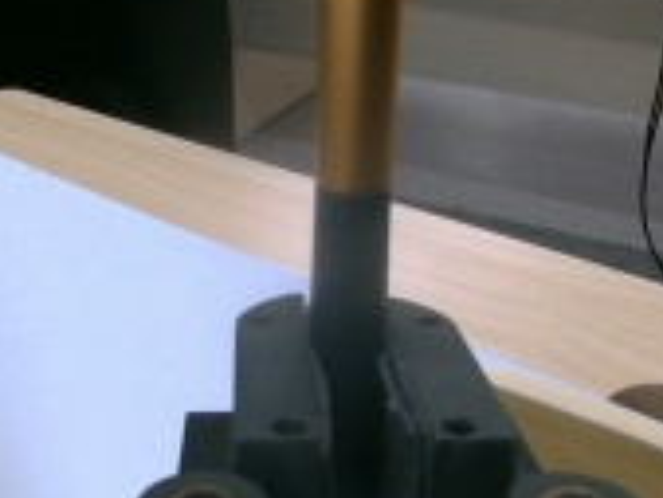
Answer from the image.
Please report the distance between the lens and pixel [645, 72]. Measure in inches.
52.6

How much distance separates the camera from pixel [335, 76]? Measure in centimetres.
8.6

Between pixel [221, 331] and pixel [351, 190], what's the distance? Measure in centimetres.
26.6

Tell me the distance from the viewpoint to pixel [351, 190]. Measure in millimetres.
90

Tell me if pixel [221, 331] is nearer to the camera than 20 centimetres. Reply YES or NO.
NO.

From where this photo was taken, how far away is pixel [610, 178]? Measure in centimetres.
152.7

